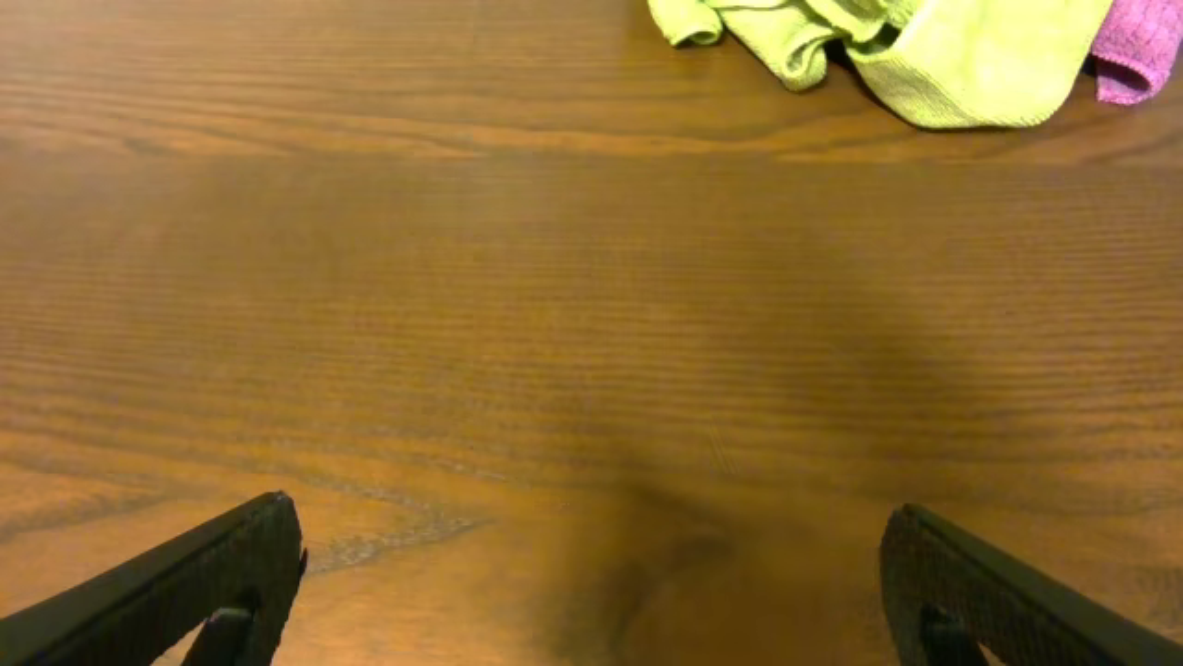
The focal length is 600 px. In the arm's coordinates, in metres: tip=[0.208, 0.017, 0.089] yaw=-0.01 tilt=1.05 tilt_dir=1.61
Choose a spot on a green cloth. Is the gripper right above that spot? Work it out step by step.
Green cloth: at (975, 67)
Spot straight below the gripper: (614, 645)
Error right in the image ≈ 0.167 m
Error up in the image ≈ 0.227 m
Image right, in the arm's axes = (cos(yaw), sin(yaw)) = (cos(-0.01), sin(-0.01)) = (1.000, -0.010)
Image up, in the arm's axes = (-sin(yaw), cos(yaw)) = (0.010, 1.000)
Move = error right × image right + error up × image up = 0.167 × (1.000, -0.010) + 0.227 × (0.010, 1.000) = (0.169, 0.225) m
Target = tip + move = (0.208, 0.017) + (0.169, 0.225) = (0.377, 0.242) m
Length of the move = √(0.169² + 0.225²) = 0.281 m
Lined up (within 0.02 m)? 0.281 ≥ 0.02, so no
